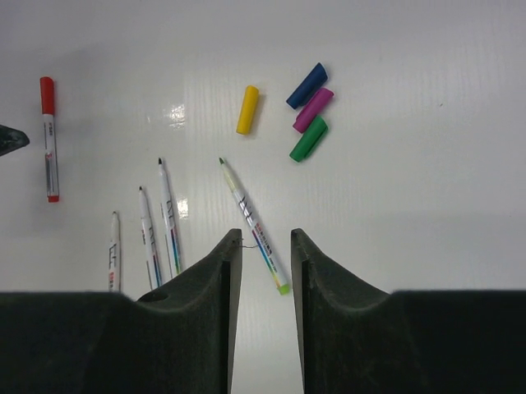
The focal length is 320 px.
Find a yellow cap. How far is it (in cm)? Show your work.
Location: (251, 93)
Edge pixels: (242, 134), (253, 86)
Size in pixels = √((253 - 242)² + (134 - 86)²) = 49 px
True size ≈ 4.2 cm
Distance from the camera = focal length · true size / size in pixels = 320 · 4.2 / 49 = 27.4 cm
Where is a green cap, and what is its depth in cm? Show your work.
Location: (316, 130)
Edge pixels: (294, 160), (324, 120)
Size in pixels = √((324 - 294)² + (160 - 120)²) = 50 px
True size ≈ 4.0 cm
Distance from the camera = focal length · true size / size in pixels = 320 · 4.0 / 50 = 25.6 cm
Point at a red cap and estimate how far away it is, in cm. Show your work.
Location: (46, 82)
Edge pixels: (46, 76), (48, 113)
Size in pixels = √((48 - 46)² + (113 - 76)²) = 37 px
True size ≈ 4.2 cm
Distance from the camera = focal length · true size / size in pixels = 320 · 4.2 / 37 = 36.3 cm
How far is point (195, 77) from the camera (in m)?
0.310
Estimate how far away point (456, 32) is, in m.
0.242
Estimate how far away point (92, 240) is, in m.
0.350
